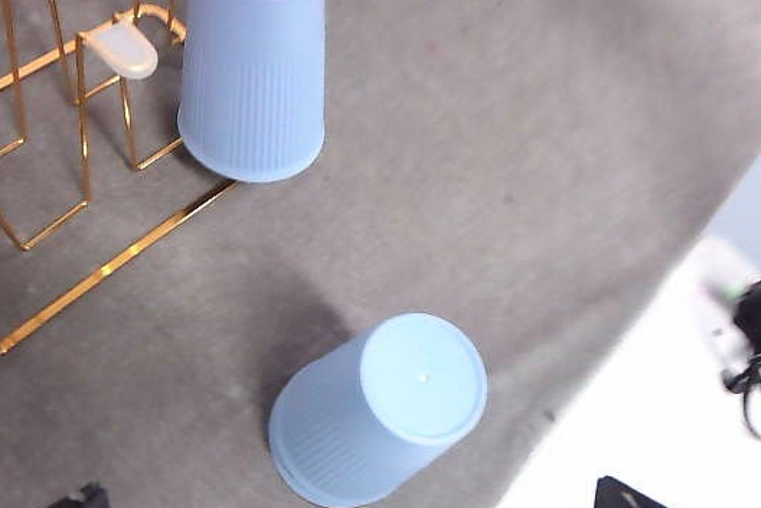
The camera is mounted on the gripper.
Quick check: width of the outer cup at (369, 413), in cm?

6.5 centimeters, roughly.

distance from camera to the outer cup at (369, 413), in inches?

Roughly 10.3 inches.

